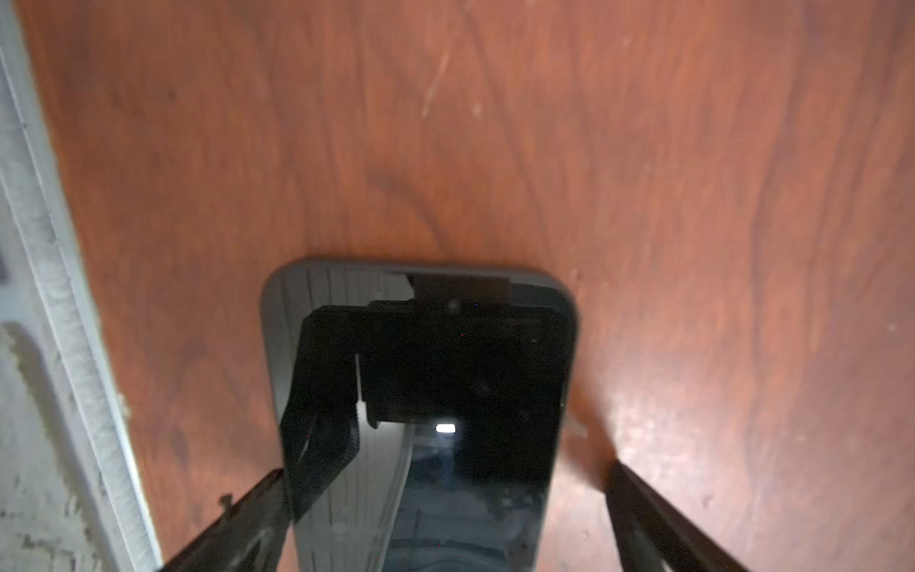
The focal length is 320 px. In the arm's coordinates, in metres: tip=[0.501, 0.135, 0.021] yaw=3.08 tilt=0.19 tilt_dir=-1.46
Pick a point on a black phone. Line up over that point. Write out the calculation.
Black phone: pixel (420, 346)
Spot straight below the gripper: (451, 475)
Error right in the image ≈ -0.008 m
Error up in the image ≈ 0.042 m
Image right, in the arm's axes = (cos(yaw), sin(yaw)) = (cos(3.08), sin(3.08)) = (-0.998, 0.062)
Image up, in the arm's axes = (-sin(yaw), cos(yaw)) = (-0.062, -0.998)
Move = error right × image right + error up × image up = -0.008 × (-0.998, 0.062) + 0.042 × (-0.062, -0.998) = (0.005, -0.042) m
New position = tip + move = (0.501, 0.135) + (0.005, -0.042) = (0.506, 0.093) m
Length of the move = √(0.005² + (-0.042)²) = 0.042 m
Already lined up (within 0.02 m)? 0.042 ≥ 0.02, so no
